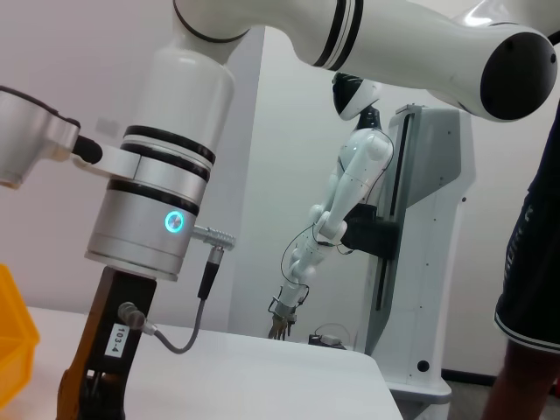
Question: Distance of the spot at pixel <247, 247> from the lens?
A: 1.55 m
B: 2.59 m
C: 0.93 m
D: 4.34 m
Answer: B: 2.59 m

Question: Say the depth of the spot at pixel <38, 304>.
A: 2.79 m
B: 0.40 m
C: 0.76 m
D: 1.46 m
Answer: C: 0.76 m

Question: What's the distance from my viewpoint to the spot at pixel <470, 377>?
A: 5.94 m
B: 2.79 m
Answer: B: 2.79 m

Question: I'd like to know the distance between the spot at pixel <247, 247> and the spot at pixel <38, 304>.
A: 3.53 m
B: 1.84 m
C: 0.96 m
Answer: B: 1.84 m

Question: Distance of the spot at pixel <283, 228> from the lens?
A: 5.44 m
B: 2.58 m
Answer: B: 2.58 m

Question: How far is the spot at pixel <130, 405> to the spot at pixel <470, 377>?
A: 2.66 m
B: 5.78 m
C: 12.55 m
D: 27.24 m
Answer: A: 2.66 m

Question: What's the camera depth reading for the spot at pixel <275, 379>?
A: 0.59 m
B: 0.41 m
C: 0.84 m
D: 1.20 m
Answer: A: 0.59 m

